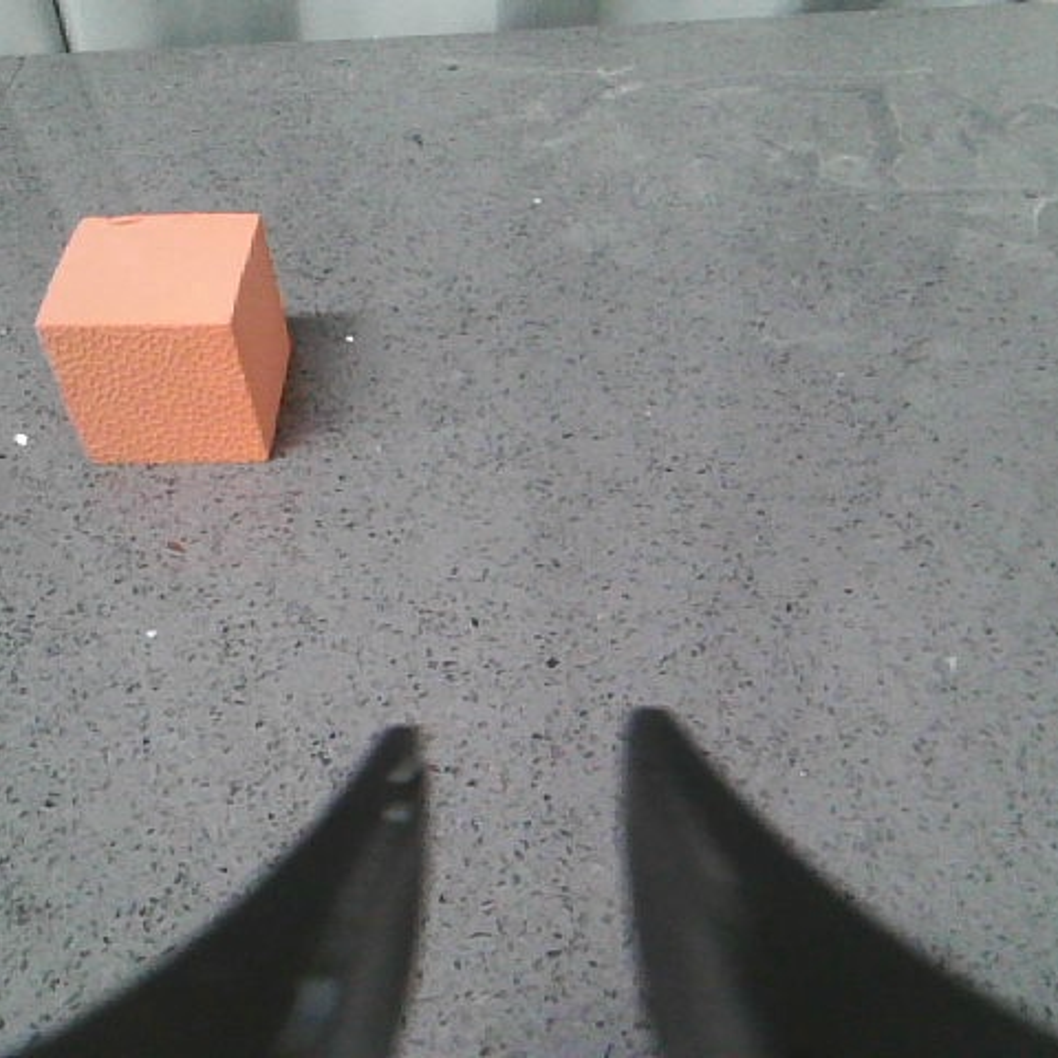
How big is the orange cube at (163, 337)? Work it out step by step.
Real size ≈ 8.1 cm
Edge pixels: (163, 217), (163, 461)
Size in the image = 461 - 217 = 244 px
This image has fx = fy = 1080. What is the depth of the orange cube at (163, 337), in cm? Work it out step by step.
Depth = focal length × real size / size in the image = 1080 × 8.1 / 244 = 35.9 cm
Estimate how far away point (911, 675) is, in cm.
30.9
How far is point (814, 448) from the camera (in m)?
0.370
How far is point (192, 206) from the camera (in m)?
0.478
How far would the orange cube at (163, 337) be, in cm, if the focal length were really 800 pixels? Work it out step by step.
Depth = focal length × real size / size in the image = 800 × 8.1 / 244 = 26.6 cm
